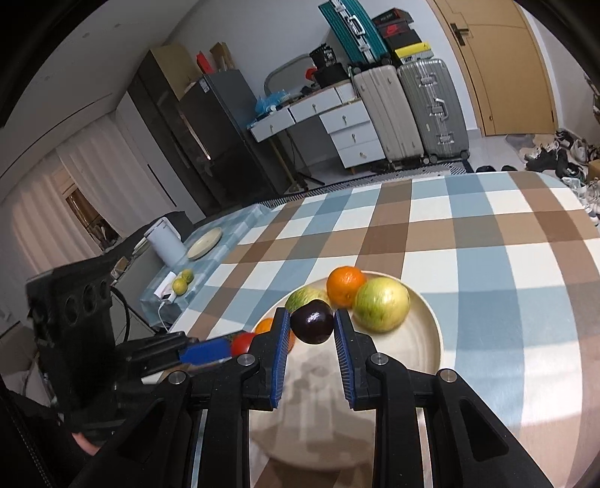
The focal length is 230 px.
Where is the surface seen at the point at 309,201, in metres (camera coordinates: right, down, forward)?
(-0.003, -0.151, 0.582)

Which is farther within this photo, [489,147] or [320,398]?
[489,147]

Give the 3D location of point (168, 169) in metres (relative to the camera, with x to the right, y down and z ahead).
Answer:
(-2.293, -1.463, 3.008)

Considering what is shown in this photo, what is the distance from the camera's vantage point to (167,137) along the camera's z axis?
2.589 metres

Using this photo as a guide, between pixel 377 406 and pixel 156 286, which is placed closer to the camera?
pixel 377 406

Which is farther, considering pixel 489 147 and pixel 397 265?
pixel 489 147

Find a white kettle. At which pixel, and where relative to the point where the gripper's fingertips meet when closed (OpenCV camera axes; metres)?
(165, 242), offset (-0.822, -0.134, 0.989)

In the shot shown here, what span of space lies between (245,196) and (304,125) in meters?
1.177

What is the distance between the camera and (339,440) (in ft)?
0.510

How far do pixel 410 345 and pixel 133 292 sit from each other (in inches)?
60.55

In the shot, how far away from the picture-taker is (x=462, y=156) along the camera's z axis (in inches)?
60.14

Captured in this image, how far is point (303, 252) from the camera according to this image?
412 millimetres

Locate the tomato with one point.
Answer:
[242, 342]

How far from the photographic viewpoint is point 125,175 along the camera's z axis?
8.778ft

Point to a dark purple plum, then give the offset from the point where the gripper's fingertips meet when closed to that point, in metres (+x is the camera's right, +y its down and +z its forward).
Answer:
[313, 327], offset (0.001, 0.002, 0.000)

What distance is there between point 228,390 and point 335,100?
2.139 meters

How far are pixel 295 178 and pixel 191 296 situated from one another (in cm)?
232.1

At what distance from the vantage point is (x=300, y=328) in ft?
0.434

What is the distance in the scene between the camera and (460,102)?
66.82 inches

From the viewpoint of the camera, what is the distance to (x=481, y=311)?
184 mm
